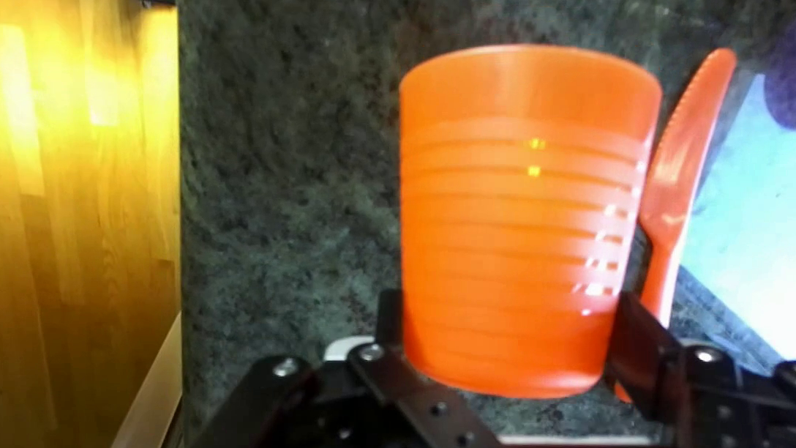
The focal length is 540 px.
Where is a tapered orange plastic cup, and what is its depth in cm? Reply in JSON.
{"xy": [522, 220], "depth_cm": 12.6}
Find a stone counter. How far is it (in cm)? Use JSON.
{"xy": [284, 184], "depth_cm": 21.4}
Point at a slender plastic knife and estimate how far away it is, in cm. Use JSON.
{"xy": [675, 176], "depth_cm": 22.2}
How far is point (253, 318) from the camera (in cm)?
24.4
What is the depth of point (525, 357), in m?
0.134
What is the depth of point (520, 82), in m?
0.120
